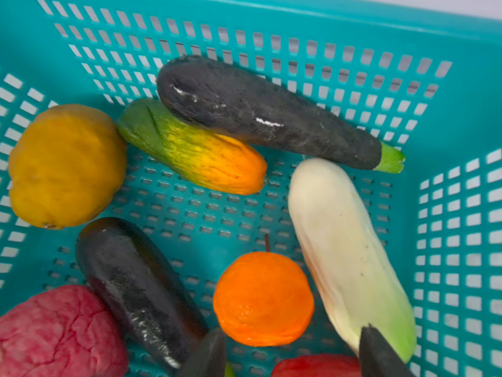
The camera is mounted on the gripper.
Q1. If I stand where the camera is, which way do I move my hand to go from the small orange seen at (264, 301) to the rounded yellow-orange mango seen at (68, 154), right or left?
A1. Left

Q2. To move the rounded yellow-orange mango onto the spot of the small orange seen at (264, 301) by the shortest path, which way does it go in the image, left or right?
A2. Right

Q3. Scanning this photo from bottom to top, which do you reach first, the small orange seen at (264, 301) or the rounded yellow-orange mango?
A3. The small orange

